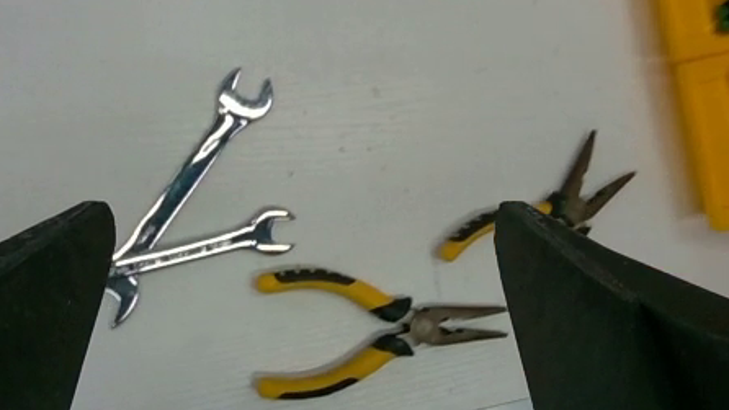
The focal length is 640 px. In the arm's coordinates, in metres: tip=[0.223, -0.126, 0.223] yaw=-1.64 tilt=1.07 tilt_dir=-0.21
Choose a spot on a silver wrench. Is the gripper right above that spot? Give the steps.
Silver wrench: pixel (255, 234)
Spot straight below the gripper: (220, 239)
Offset right in the picture: about 0.020 m
Offset up in the picture: about 0.002 m
Picture right, in the arm's axes = (cos(yaw), sin(yaw)) = (cos(-1.64), sin(-1.64)) = (-0.069, -0.998)
Picture up, in the arm's axes = (-sin(yaw), cos(yaw)) = (0.998, -0.069)
Move = offset right * picture right + offset up * picture up = 0.020 * (-0.069, -0.998) + 0.002 * (0.998, -0.069) = (0.001, -0.020) m
Target = tip + move = (0.223, -0.126) + (0.001, -0.020) = (0.224, -0.146) m
Length of the move = sqrt(0.001^2 + (-0.020)^2) = 0.02002 m
Lined up (within 0.02 m)? 0.02002 >= 0.02, so no
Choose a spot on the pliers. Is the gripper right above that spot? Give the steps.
Pliers: pixel (419, 322)
Spot straight below the gripper: (220, 239)
Offset right in the picture: about 0.120 m
Offset up in the picture: about -0.051 m
Picture right, in the arm's axes = (cos(yaw), sin(yaw)) = (cos(-1.64), sin(-1.64)) = (-0.069, -0.998)
Picture up, in the arm's axes = (-sin(yaw), cos(yaw)) = (0.998, -0.069)
Move = offset right * picture right + offset up * picture up = 0.120 * (-0.069, -0.998) + (-0.051) * (0.998, -0.069) = (-0.059, -0.116) m
Target = tip + move = (0.223, -0.126) + (-0.059, -0.116) = (0.164, -0.242) m
Length of the move = sqrt((-0.059)^2 + (-0.116)^2) = 0.130 m
Lined up (within 0.02 m)? 0.130 >= 0.02, so no
